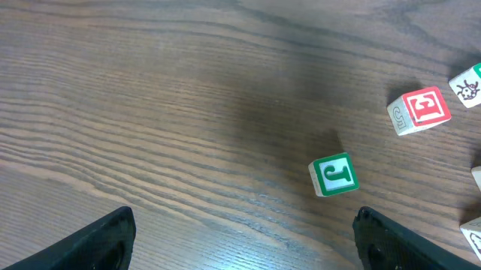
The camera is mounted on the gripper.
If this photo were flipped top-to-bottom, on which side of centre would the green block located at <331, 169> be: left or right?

right

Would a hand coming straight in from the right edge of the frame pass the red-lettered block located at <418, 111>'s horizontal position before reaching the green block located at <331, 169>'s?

yes

